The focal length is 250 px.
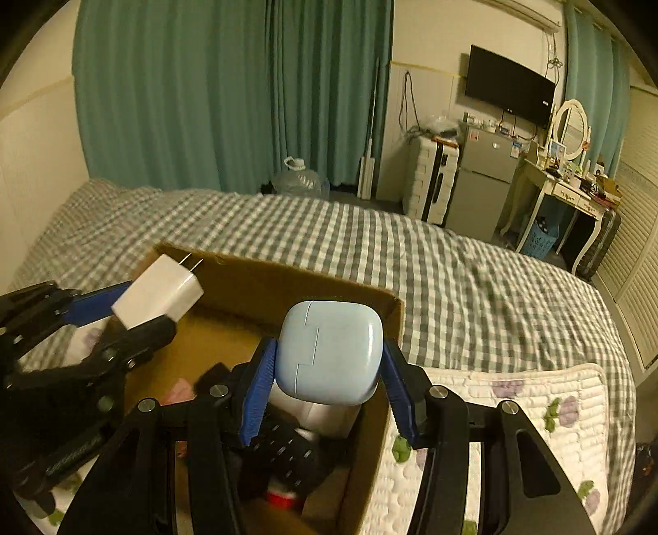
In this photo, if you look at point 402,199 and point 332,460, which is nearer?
point 332,460

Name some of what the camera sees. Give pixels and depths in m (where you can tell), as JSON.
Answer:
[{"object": "pale blue earbud case", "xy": [330, 350], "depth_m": 0.103}, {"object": "charger", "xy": [158, 295], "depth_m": 0.122}, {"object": "white floral quilt", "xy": [537, 410]}, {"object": "black remote", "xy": [287, 449], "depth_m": 0.153}]

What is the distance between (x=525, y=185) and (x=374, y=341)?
6.726 feet

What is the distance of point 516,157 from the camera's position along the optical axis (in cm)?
117.5

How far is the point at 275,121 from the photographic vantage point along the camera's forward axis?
177.1 cm

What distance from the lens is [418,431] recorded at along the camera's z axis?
0.064 metres

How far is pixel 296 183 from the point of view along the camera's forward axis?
141.9cm

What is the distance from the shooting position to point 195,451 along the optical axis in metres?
0.047

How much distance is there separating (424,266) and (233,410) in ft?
1.015

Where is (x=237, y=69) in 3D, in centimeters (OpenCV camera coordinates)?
(-59.1, -133.0, 114.4)

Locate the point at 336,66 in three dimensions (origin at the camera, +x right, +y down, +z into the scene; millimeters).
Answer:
(47, -1586, 1434)

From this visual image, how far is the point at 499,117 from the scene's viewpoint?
1277 millimetres

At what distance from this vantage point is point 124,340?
9.0cm

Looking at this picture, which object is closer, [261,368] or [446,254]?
[261,368]

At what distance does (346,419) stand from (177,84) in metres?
1.421

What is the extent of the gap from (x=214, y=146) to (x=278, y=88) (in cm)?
84.9

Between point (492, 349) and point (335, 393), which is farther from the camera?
point (492, 349)

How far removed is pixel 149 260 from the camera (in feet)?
0.601
